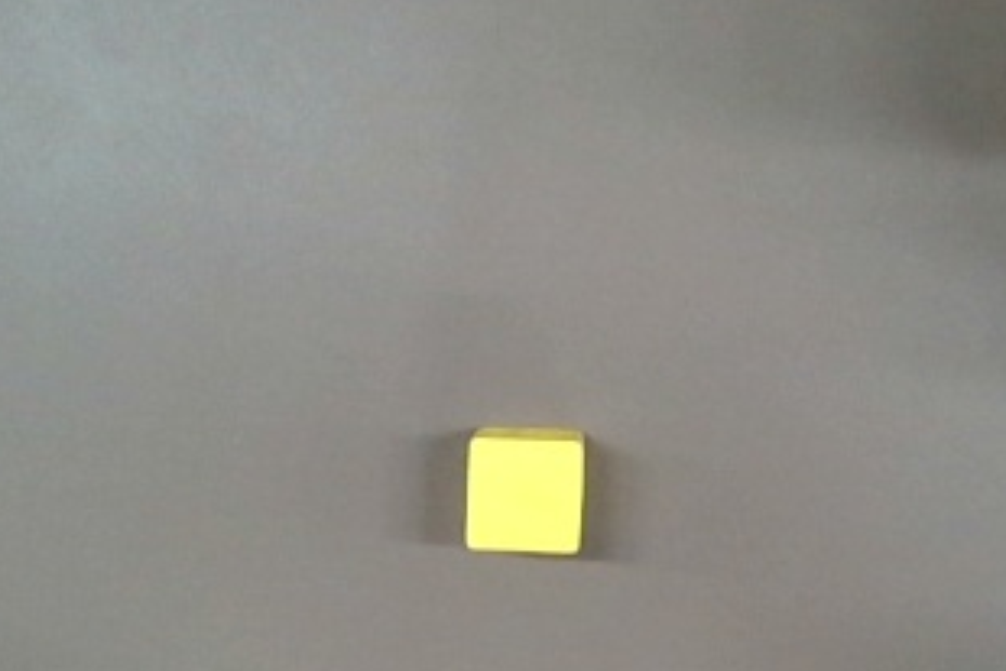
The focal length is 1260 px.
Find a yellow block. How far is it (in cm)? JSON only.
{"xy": [524, 468], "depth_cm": 54.2}
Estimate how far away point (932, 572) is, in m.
0.60
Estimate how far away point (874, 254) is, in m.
0.58
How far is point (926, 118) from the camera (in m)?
0.57
